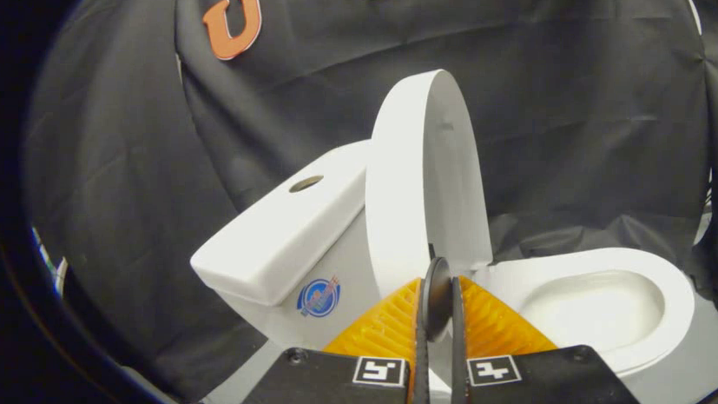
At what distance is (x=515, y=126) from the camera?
0.789 metres

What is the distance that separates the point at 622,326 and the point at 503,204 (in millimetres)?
775

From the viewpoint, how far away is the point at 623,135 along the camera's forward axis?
0.632m

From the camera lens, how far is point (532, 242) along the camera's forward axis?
1.005 meters

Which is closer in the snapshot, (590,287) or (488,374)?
(488,374)

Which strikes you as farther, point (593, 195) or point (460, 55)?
point (593, 195)

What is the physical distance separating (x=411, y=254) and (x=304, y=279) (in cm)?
11.4

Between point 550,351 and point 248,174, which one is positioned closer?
point 550,351

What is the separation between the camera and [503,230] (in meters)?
1.048

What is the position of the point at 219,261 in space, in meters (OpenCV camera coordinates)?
(-0.122, 0.058, 0.208)

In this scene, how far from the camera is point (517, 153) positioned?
0.845m

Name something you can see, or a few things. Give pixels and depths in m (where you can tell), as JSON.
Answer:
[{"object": "small white toilet", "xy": [488, 271]}, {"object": "tank", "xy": [283, 237], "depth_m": 0.219}, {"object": "black cloth wall", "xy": [590, 99], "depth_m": 0.623}, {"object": "small blue sticker", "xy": [319, 296], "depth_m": 0.234}, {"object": "bowl", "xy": [600, 307], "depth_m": 0.337}, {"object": "round button", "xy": [306, 183]}]

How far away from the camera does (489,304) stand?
11.3 cm

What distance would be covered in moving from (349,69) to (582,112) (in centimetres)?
82.7

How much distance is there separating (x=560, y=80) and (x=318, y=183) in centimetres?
83.8

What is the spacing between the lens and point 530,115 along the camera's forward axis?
74.8 centimetres

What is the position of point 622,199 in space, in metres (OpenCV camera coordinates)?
(1.029, 0.025, 0.746)

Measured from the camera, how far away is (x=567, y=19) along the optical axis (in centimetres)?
49.0
